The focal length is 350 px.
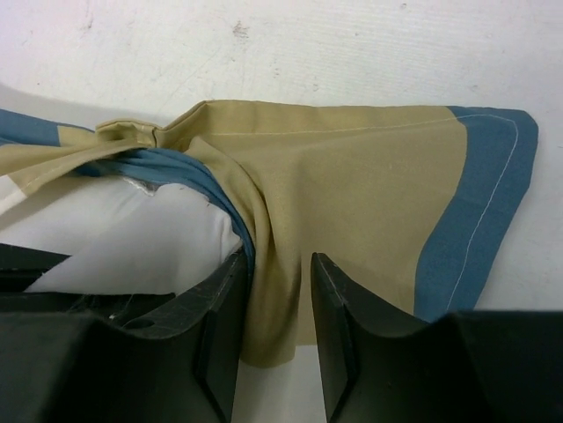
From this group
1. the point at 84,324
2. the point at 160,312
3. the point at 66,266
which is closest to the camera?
the point at 84,324

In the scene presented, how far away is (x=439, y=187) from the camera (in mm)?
218

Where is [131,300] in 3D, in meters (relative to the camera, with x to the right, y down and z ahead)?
(-0.059, 0.034, 0.141)

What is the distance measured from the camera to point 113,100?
1.153 ft

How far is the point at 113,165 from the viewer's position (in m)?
0.19

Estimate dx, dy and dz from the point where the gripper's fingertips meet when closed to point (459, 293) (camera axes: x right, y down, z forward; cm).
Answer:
(11.7, 2.8, 6.5)

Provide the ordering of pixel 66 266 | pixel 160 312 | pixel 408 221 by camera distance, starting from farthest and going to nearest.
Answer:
pixel 408 221 > pixel 66 266 > pixel 160 312

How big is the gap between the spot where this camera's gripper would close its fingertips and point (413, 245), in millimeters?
111

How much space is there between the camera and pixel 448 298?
0.21m

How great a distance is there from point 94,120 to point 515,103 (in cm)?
37.3

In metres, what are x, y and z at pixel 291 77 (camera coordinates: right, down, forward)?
(0.013, -0.116, 0.286)

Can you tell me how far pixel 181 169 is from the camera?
0.610 ft

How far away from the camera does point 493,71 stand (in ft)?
0.76

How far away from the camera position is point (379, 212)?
21.2 cm

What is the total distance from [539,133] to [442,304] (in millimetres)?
128

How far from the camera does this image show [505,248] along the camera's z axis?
0.22 metres

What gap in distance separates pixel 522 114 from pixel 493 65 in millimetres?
40

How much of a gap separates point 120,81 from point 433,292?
1.132ft

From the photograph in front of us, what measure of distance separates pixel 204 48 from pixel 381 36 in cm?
15.9

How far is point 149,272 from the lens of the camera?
14.9 cm

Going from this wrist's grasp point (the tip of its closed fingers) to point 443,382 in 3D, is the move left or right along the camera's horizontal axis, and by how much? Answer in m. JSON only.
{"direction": "right", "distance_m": 0.021}

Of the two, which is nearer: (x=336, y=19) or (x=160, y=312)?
(x=160, y=312)

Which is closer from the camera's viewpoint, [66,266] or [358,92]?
[66,266]

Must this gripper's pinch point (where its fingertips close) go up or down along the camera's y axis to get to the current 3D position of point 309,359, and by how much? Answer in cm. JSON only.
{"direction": "down", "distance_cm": 8.6}

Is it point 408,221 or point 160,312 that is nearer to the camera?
point 160,312

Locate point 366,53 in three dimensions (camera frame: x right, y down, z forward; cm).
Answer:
(7.0, -12.8, 26.5)

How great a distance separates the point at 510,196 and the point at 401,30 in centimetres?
14.4
